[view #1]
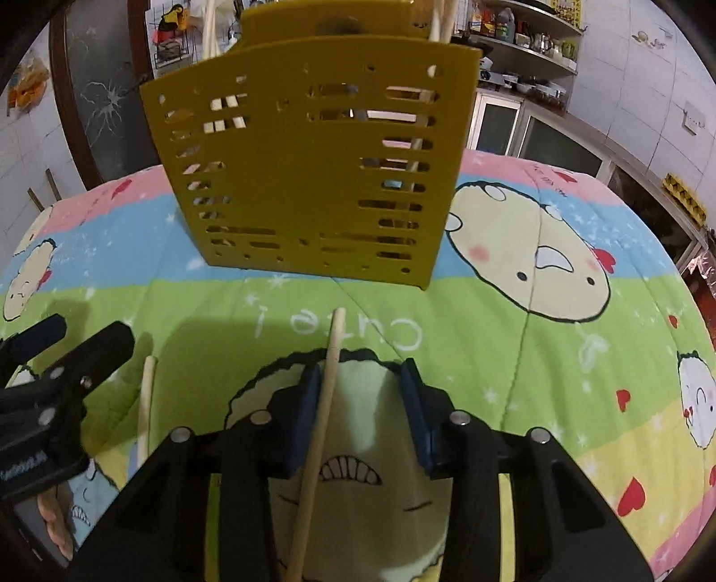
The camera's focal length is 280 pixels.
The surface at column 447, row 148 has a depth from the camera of 3.8 inches.
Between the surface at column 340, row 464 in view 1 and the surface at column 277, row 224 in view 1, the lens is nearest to the surface at column 340, row 464 in view 1.
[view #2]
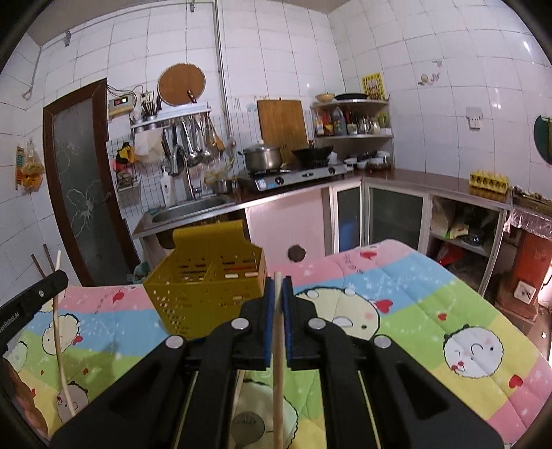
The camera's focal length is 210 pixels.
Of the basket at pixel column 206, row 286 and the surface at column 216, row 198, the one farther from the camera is the surface at column 216, row 198.
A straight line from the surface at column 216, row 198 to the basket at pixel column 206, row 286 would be 46.4 inches long.
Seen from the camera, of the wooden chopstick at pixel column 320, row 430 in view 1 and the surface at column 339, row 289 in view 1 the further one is the surface at column 339, row 289 in view 1.
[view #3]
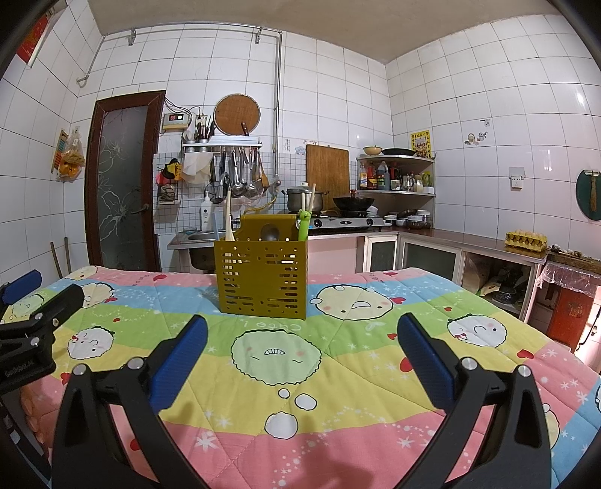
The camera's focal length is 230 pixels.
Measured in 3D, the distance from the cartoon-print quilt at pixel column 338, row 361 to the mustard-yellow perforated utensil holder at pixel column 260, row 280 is 7.0 inches.
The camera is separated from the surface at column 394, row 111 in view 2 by 59.2 inches.
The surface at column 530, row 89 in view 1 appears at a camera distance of 41.3 inches.
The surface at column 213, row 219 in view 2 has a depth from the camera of 44.0 inches.
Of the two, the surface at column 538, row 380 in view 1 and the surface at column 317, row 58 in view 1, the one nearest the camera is the surface at column 317, row 58 in view 1.
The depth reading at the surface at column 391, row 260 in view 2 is 15.2 inches.
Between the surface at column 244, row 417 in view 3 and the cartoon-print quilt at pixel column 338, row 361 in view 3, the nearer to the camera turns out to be the surface at column 244, row 417 in view 3.
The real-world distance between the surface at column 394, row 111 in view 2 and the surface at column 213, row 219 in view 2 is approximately 69.9 inches.
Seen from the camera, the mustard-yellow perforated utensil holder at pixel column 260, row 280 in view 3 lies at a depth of 14.4 inches.
